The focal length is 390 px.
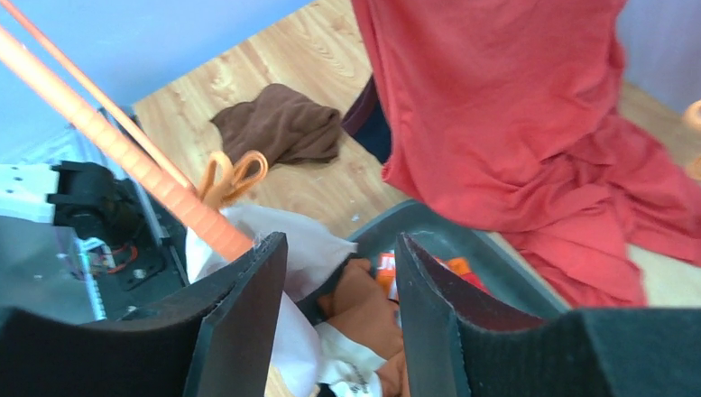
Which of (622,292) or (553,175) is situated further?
(553,175)

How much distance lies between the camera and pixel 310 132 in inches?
24.19

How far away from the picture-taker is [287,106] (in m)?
0.621

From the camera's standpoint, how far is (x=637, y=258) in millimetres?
472

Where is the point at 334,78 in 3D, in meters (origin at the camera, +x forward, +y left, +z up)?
(0.710, 0.030, 0.221)

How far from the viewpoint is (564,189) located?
49.1 cm

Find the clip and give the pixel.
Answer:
(229, 176)

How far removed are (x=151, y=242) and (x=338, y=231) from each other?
29.9cm

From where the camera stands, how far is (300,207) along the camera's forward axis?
1.965ft

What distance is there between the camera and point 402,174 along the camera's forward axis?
431 millimetres

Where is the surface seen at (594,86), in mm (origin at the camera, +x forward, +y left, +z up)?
(489, -315, 145)

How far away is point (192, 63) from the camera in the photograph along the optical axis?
2.671 feet

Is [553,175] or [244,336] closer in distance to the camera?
[244,336]

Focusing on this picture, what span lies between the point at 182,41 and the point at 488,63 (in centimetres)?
61.7

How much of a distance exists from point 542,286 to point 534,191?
126 mm

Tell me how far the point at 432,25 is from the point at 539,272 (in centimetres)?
31.9

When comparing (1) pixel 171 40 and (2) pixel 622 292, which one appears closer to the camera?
(2) pixel 622 292

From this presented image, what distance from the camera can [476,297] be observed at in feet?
0.284
